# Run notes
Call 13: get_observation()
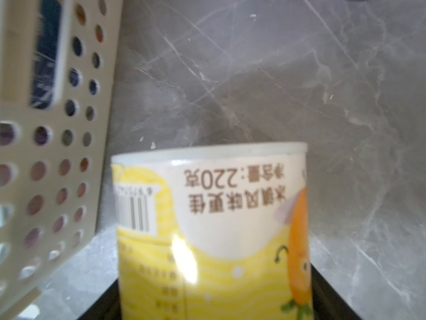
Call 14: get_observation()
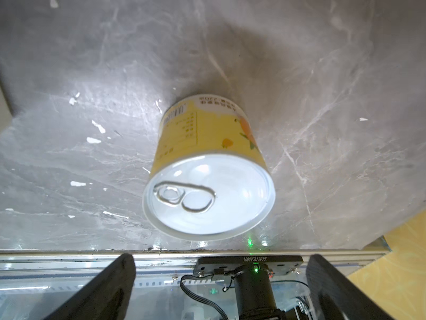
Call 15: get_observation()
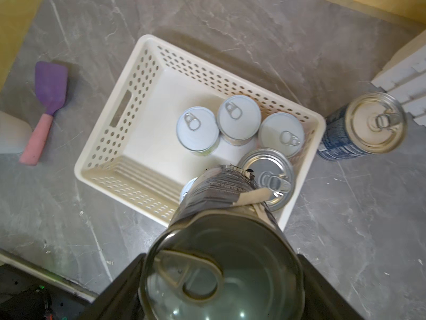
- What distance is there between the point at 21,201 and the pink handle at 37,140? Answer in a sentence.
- I'd say 12.9 cm.
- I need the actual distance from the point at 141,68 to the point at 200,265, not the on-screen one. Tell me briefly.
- About 35.0 cm, straight-line.
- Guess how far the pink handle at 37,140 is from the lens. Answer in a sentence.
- The pink handle at 37,140 sits about 37.5 cm away.
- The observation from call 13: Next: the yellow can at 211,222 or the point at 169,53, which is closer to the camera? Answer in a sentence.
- The closer one is the yellow can at 211,222.
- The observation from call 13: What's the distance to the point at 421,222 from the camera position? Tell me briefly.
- About 13.8 cm.
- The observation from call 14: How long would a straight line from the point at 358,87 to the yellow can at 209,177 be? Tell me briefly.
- approx 13.6 cm
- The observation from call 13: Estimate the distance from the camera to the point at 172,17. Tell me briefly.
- Maybe 13.1 cm.
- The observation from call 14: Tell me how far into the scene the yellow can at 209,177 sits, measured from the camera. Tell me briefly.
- Close to 9.3 cm.
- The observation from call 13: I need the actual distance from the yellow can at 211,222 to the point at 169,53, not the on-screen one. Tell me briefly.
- Straight line: 12.5 cm.
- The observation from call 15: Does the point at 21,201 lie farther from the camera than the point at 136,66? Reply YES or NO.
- YES
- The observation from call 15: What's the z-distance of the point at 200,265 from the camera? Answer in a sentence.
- The point at 200,265 sits about 8.0 cm away.
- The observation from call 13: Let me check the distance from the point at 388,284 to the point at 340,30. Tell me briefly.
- About 18.9 cm, straight-line.
